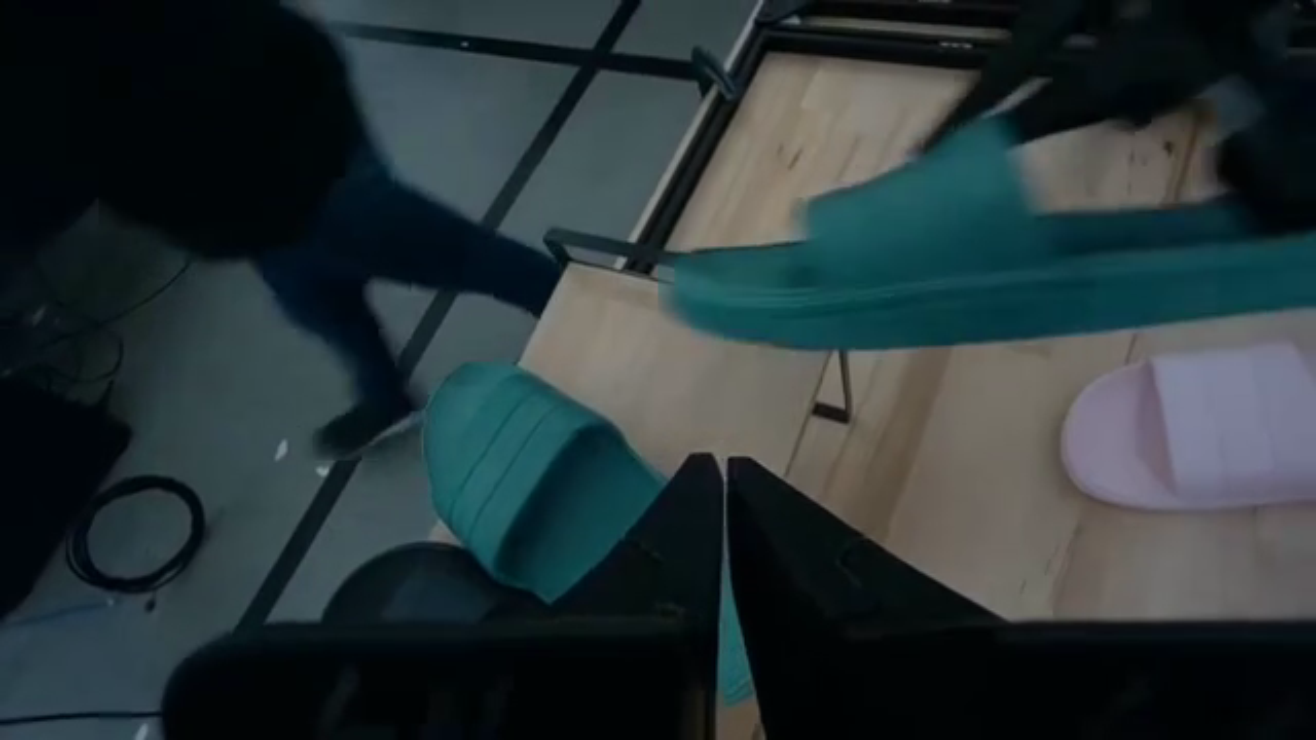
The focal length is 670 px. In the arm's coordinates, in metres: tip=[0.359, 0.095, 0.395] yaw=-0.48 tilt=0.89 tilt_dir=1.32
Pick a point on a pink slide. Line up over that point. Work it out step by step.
Pink slide: pixel (1189, 428)
Going straight down, the gripper lands at: (843, 686)
Gap right in the image: about 0.227 m
Gap up in the image: about 0.132 m
Image right, in the arm's axes = (cos(yaw), sin(yaw)) = (cos(-0.48), sin(-0.48)) = (0.887, -0.462)
Image up, in the arm's axes = (-sin(yaw), cos(yaw)) = (0.462, 0.887)
Move = gap right * image right + gap up * image up = 0.227 * (0.887, -0.462) + 0.132 * (0.462, 0.887) = (0.262, 0.012) m
Goal = tip + move = (0.359, 0.095) + (0.262, 0.012) = (0.621, 0.107) m
Length of the move = sqrt(0.262^2 + 0.012^2) = 0.262 m
Lined up already (within 0.02 m)? 0.262 >= 0.02, so no
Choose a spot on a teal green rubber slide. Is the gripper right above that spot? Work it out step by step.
Teal green rubber slide: pixel (545, 486)
Going straight down, the gripper lands at: (843, 686)
Gap right in the image: about -0.129 m
Gap up in the image: about 0.083 m
Image right, in the arm's axes = (cos(yaw), sin(yaw)) = (cos(-0.48), sin(-0.48)) = (0.887, -0.462)
Image up, in the arm's axes = (-sin(yaw), cos(yaw)) = (0.462, 0.887)
Move = gap right * image right + gap up * image up = -0.129 * (0.887, -0.462) + 0.083 * (0.462, 0.887) = (-0.076, 0.133) m
Goal = tip + move = (0.359, 0.095) + (-0.076, 0.133) = (0.283, 0.228) m
Length of the move = sqrt((-0.076)^2 + 0.133^2) = 0.153 m
Lined up (within 0.02 m)? 0.153 >= 0.02, so no
